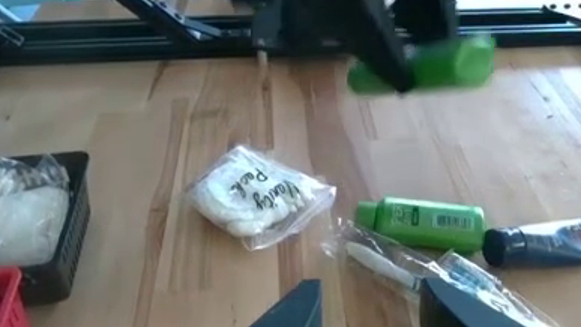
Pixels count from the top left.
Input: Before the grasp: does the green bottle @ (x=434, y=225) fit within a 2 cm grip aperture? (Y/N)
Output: N
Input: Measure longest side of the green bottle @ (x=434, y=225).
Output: About 9.4 cm
